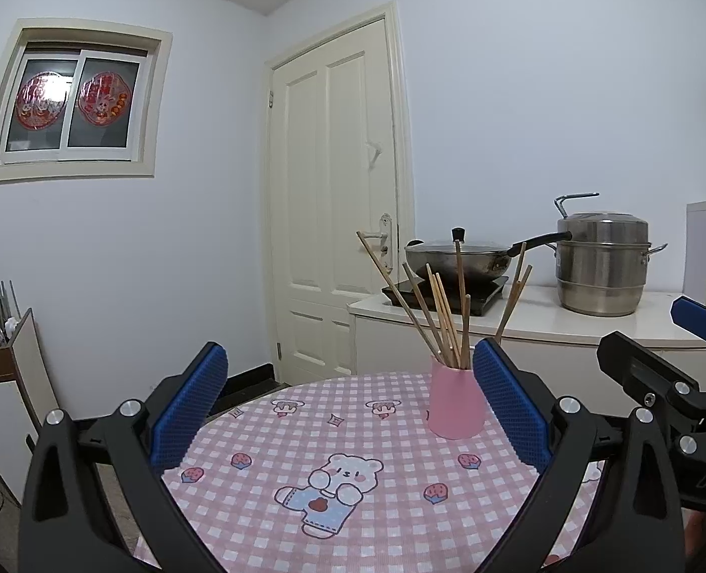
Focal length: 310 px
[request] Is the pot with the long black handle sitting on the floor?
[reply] No, it's on a black stove on the counter
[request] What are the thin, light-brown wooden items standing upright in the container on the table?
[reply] Chopsticks or wooden sticks
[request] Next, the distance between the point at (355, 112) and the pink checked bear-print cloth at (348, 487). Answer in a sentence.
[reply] Measured point to point, the point at (355, 112) and the pink checked bear-print cloth at (348, 487) are 140.1 centimetres apart.
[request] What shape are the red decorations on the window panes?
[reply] Round
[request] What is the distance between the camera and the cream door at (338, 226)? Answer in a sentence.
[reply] The camera is separated from the cream door at (338, 226) by 142.4 centimetres.
